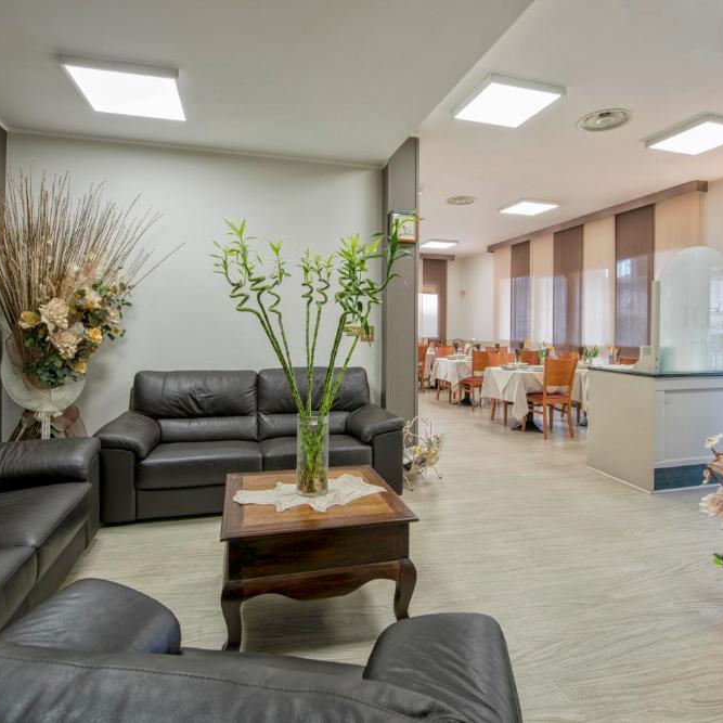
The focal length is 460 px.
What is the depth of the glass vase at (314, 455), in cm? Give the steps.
Edge pixels: (312, 415), (312, 496)
Real span ~ 36.4 cm
Span in the image = 496 - 415 = 81 px
Depth = focal length * real span / span in the image = 460 * 36.4 / 81 = 206.7 cm
